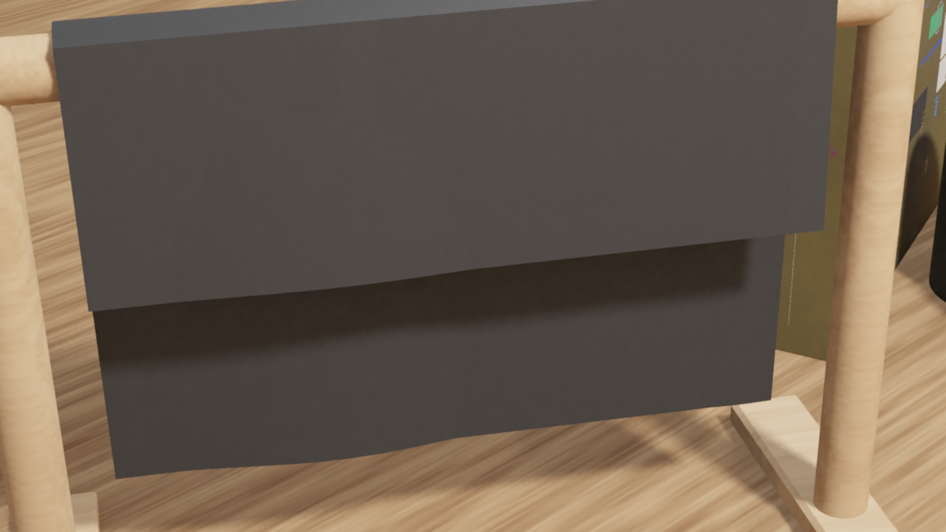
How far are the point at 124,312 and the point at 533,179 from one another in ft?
0.481

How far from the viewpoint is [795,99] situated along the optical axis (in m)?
0.556

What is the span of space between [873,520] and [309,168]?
0.269 metres

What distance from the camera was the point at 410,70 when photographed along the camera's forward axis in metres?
0.523

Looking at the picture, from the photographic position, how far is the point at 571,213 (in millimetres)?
556

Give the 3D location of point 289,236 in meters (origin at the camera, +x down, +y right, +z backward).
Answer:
(-0.009, -0.058, -0.537)

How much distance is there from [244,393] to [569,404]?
0.121 metres

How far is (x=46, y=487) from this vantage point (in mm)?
566

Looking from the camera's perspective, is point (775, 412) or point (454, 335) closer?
point (454, 335)

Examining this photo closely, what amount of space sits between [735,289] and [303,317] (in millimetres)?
159

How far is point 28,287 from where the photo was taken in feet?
1.755

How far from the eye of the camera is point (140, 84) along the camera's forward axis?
19.95 inches

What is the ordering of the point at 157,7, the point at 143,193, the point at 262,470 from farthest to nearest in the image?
1. the point at 157,7
2. the point at 262,470
3. the point at 143,193

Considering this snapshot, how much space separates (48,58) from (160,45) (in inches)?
1.31

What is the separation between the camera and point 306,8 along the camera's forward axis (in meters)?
0.519

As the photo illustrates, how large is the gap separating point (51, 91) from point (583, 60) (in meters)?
0.164

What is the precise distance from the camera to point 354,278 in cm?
54.7

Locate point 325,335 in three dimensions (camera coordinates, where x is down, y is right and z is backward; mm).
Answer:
(24, -51, -591)

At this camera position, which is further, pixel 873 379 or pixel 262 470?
pixel 262 470

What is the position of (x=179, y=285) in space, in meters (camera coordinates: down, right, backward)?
(0.006, -0.093, -0.538)

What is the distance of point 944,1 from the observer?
826mm

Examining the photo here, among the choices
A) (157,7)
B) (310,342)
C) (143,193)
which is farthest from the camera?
(157,7)
